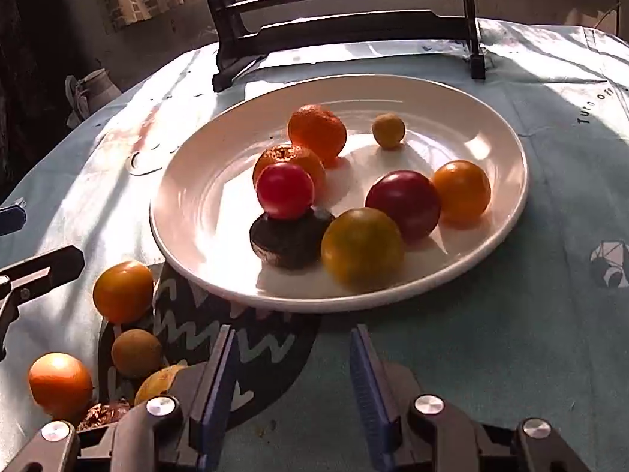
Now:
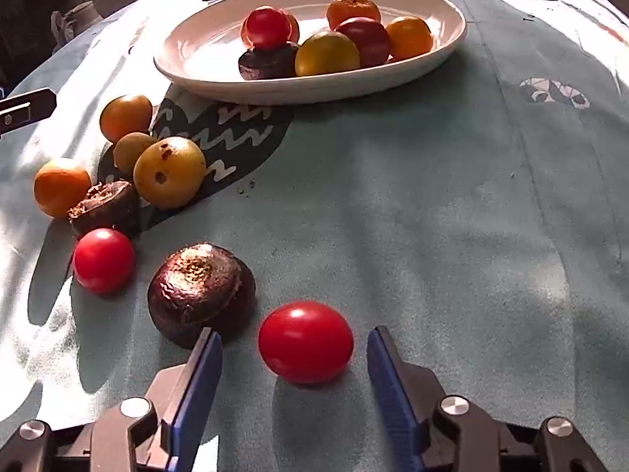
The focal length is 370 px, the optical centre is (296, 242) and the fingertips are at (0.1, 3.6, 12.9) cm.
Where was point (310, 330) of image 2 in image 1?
out of view
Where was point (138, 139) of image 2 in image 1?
[139, 342]
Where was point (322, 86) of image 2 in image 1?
[355, 302]
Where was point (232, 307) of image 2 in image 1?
out of view
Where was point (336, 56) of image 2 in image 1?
[373, 251]
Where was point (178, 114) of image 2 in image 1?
[184, 290]
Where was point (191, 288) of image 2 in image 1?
out of view
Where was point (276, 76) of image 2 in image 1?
[297, 267]
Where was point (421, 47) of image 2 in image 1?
[476, 208]
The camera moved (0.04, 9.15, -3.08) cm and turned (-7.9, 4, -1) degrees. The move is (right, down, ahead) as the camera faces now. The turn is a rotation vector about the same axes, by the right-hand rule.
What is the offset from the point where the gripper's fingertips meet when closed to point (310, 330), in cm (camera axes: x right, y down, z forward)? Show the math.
Same point in image 1: out of view, so can't triangulate
Depth by eye ≈ 11.2 cm
Right of the camera = (x − centre x) × depth ÷ focal length = (310 − 296) × 11.2 ÷ 370 = 0.4 cm
Down from the camera = (y − centre y) × depth ÷ focal length = (330 − 242) × 11.2 ÷ 370 = 2.7 cm
Offset = (right, down, depth) − fingertips = (0.4, 2.7, 11.2) − (0.1, 3.6, 12.9) = (0.3, -0.9, -1.7) cm
Between the fingers? maybe
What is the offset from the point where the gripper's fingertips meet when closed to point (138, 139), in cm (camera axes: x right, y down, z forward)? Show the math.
Same point in image 1: (139, 342)
Lens distortion: too large to triangulate
Depth by eye ≈ 20.9 cm
Right of the camera ≈ -9.9 cm
Down from the camera ≈ -6.4 cm
Offset = (right, down, depth) − fingertips = (-9.9, -6.4, 20.9) − (0.1, 3.6, 12.9) = (-10.0, -10.0, 8.0) cm
Between the fingers? no
